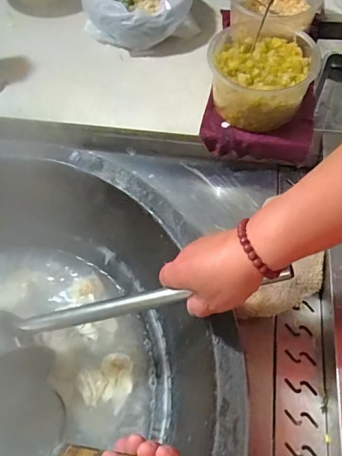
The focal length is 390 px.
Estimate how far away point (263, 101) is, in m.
0.54
